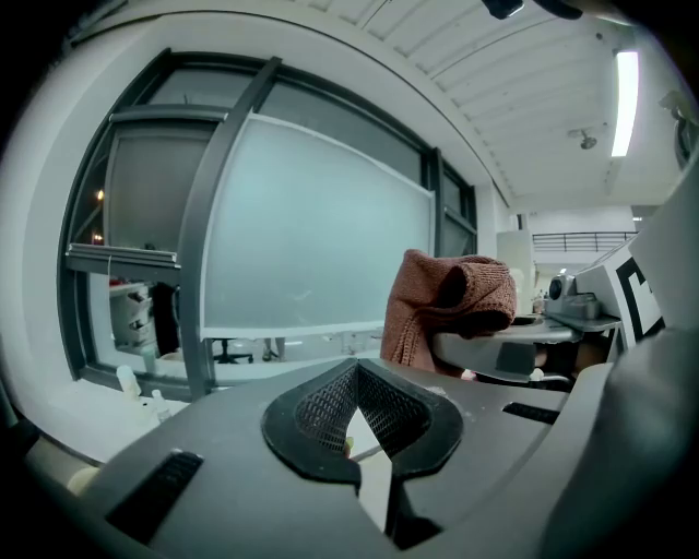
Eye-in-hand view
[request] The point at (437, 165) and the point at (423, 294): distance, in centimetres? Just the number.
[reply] 193.6
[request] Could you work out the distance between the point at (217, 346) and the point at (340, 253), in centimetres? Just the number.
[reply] 148.0
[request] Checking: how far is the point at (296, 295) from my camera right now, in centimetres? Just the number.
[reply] 87.4
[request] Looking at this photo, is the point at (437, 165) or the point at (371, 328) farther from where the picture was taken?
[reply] point at (437, 165)
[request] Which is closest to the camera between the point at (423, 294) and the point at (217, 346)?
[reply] point at (423, 294)
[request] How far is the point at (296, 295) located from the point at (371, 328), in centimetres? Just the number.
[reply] 58.7
